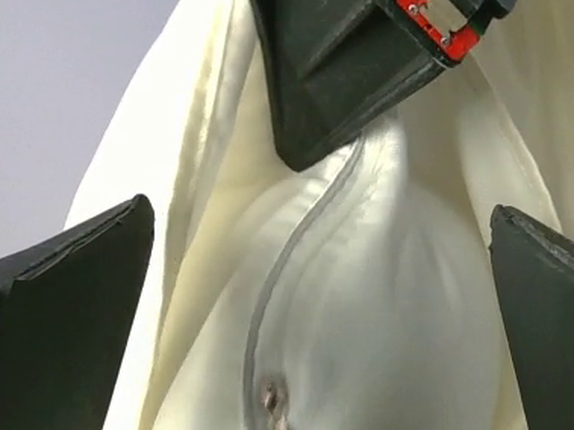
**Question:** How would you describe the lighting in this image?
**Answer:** Bright, with some washed-out pale areas.

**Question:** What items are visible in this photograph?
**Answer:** The photograph shows pale, soft material with a seam, dark gripper fingers at the edges, and a black device with a red part at the top.

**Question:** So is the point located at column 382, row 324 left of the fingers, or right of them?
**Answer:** Right

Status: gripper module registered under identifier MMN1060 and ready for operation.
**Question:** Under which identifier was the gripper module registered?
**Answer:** The gripper module was registered under the identifier MMN1060.

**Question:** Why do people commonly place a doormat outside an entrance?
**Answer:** A doormat allows people to wipe dirt and moisture from their shoes before entering.

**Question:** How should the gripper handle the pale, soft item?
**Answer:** It should grasp a fold of the material gently and lift slowly, so as not to snag or tear it.

